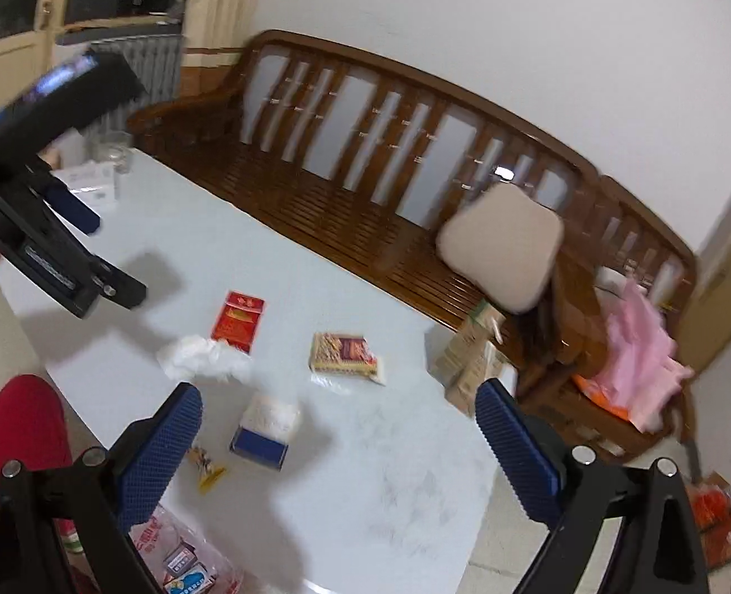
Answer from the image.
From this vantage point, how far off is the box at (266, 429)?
34.2 cm
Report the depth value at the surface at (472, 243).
111.1 cm
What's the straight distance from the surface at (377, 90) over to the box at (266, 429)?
131.9 cm
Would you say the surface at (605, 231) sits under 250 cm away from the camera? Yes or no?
yes
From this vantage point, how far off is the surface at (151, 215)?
55.1 cm
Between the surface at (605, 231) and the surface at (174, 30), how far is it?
191.7 cm
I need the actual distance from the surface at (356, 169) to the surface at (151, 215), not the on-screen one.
97.5 cm
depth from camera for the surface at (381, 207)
134.3 cm
